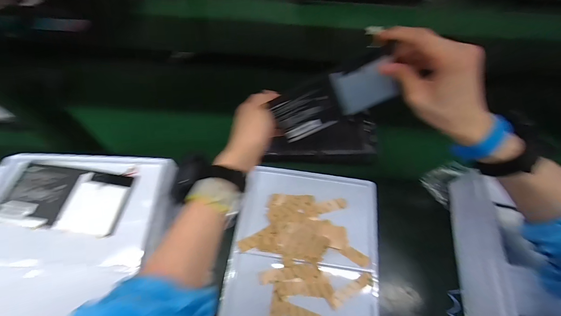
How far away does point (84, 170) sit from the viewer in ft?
1.268

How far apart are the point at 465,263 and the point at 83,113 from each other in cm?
86.3

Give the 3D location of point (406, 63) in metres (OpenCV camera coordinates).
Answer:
(0.156, -0.117, 0.311)

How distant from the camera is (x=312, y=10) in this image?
933 millimetres

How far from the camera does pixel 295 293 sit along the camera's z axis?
15.87 inches

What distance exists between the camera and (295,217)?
1.522 feet

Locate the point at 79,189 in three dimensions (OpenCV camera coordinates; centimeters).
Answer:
(-29.8, 4.6, 37.2)

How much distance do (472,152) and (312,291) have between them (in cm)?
30.2

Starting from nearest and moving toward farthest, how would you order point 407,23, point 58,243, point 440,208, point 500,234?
1. point 58,243
2. point 500,234
3. point 440,208
4. point 407,23

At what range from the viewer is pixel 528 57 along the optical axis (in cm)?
54.4

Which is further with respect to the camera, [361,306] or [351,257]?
[351,257]

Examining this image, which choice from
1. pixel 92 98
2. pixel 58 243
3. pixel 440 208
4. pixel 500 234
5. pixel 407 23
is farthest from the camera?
pixel 407 23

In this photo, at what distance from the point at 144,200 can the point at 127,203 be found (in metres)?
0.026

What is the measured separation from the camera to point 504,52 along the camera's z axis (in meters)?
0.661

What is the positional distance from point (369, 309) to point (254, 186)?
0.906 ft

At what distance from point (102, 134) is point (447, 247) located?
2.652 feet

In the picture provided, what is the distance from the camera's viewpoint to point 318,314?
0.390 meters

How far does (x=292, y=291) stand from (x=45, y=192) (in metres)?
0.398

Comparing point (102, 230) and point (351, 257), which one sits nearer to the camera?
point (102, 230)

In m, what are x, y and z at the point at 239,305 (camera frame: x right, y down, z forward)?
(-0.065, 0.232, 0.395)

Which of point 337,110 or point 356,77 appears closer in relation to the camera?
point 356,77

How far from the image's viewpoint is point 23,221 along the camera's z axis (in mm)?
345

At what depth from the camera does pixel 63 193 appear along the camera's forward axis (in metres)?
0.369
